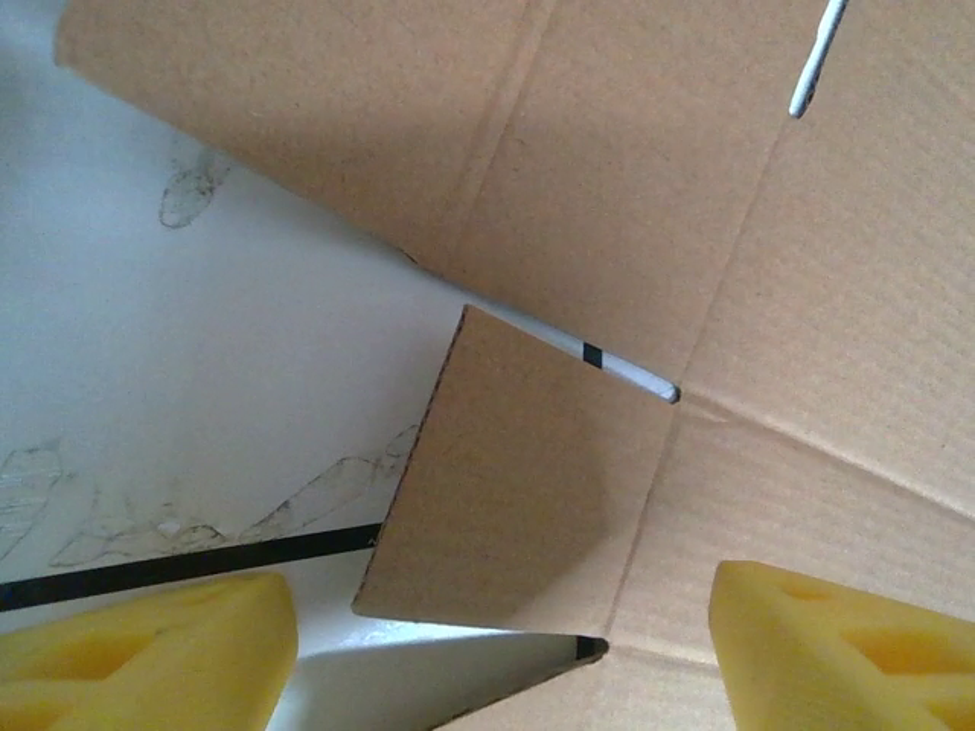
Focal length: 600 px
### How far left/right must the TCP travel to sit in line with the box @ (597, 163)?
Right: 1.7 cm

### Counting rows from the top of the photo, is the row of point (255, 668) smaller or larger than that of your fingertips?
Larger

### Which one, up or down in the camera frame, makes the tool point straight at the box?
Up

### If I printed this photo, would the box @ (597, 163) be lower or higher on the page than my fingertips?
Higher

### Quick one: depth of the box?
9.9 cm

